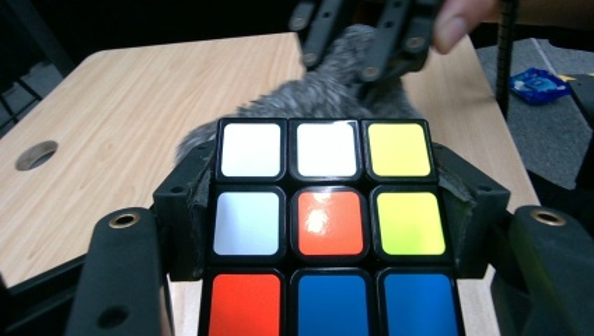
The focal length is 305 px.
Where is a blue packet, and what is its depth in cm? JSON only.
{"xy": [535, 85], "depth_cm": 123.7}
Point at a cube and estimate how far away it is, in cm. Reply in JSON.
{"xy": [330, 225], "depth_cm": 8.2}
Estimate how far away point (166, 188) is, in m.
0.075
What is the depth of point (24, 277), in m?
0.255
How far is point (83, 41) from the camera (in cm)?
122.5
